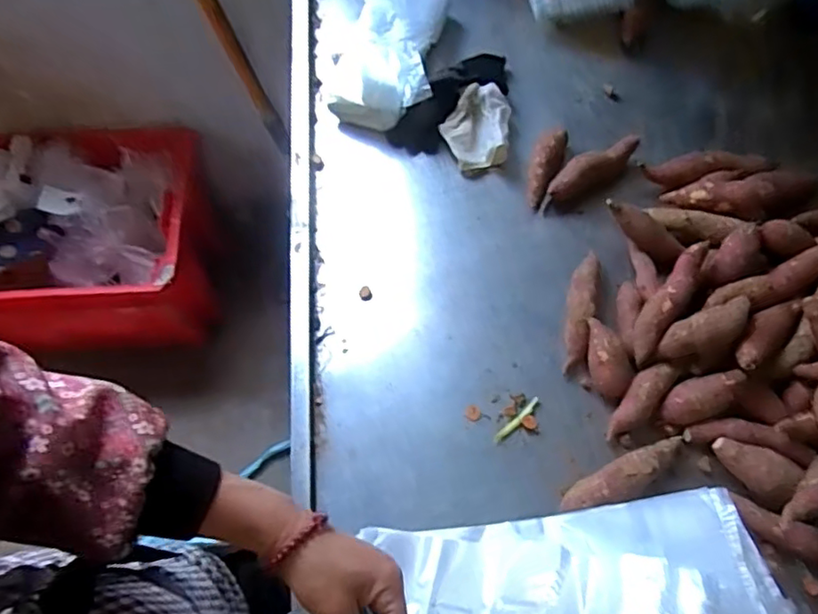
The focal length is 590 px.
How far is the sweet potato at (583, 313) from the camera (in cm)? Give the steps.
Opposite edges: (587, 255), (575, 372)
Real size ≈ 12.4 cm
Size in the image = √((587 - 575)² + (372 - 255)²) = 118 px
Depth = focal length × real size / size in the image = 590 × 12.4 / 118 = 62.0 cm
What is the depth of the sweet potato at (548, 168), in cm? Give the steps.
Opposite edges: (562, 128), (530, 208)
Real size ≈ 10.0 cm
Size in the image = √((562 - 530)² + (208 - 128)²) = 86 px
Depth = focal length × real size / size in the image = 590 × 10.0 / 86 = 68.6 cm
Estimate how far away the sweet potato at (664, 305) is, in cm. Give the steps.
Opposite edges: (708, 247), (632, 354)
Real size ≈ 13.3 cm
Size in the image = √((708 - 632)² + (354 - 247)²) = 131 px
Depth = focal length × real size / size in the image = 590 × 13.3 / 131 = 59.9 cm
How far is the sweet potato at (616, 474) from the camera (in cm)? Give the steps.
Opposite edges: (559, 507), (680, 451)
Real size ≈ 12.7 cm
Size in the image = √((680 - 559)² + (507 - 451)²) = 133 px
Depth = focal length × real size / size in the image = 590 × 12.7 / 133 = 56.3 cm
